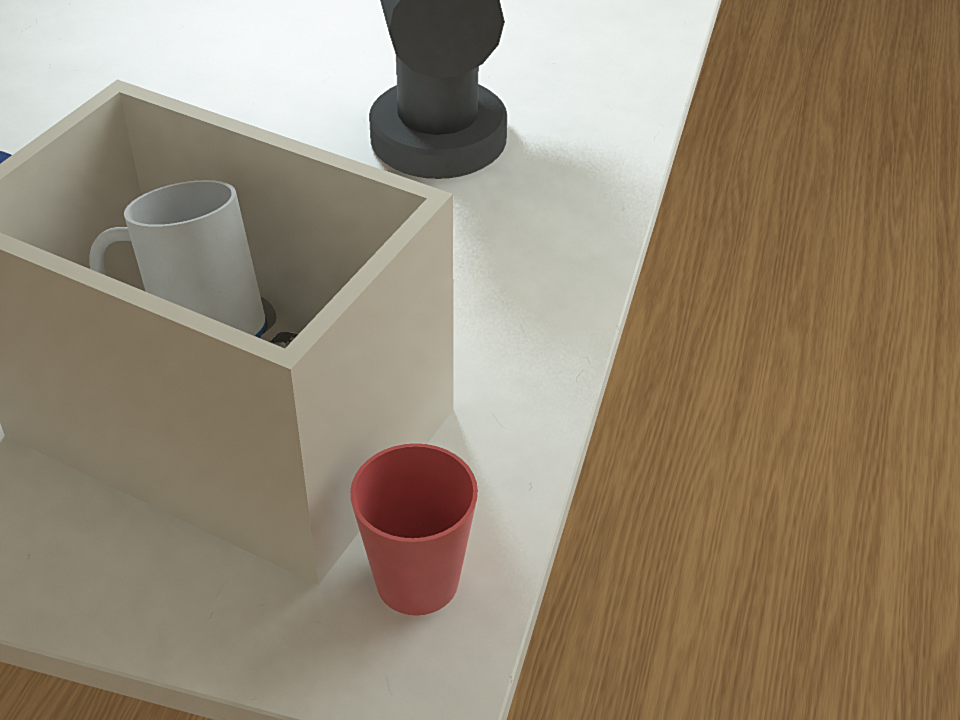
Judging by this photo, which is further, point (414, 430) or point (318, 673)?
point (414, 430)

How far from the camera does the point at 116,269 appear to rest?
1.064m

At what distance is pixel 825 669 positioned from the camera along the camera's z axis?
5.668 ft

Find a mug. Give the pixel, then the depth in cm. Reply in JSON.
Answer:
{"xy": [192, 251], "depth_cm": 89.5}

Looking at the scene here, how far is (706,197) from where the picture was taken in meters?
2.469

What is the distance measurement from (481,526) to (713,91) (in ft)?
6.426

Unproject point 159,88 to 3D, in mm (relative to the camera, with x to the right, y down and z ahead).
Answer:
(-347, -294, 1394)

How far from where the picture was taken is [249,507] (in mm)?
909

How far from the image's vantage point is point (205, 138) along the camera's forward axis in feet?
3.201

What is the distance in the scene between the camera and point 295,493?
34.10 inches

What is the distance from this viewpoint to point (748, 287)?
2.283 meters

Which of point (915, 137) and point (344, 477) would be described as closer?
point (344, 477)

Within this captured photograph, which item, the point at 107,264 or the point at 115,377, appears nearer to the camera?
the point at 115,377

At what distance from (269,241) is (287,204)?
5.0 cm

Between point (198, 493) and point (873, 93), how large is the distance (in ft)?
7.167

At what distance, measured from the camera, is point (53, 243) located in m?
0.983

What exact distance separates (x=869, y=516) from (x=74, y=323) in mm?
1375

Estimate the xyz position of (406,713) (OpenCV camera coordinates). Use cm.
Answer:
(-4.9, 23.6, 85.8)
